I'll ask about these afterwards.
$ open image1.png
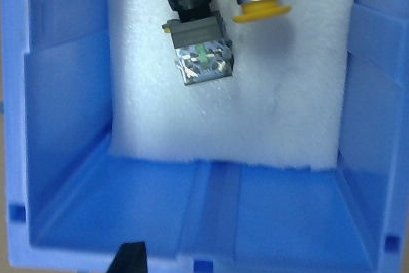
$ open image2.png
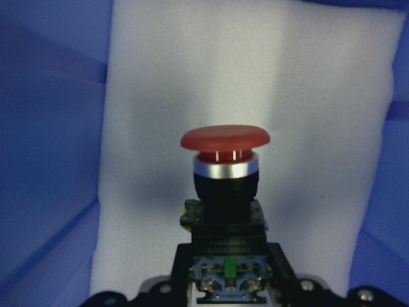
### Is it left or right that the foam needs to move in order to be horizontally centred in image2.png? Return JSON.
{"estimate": "left"}

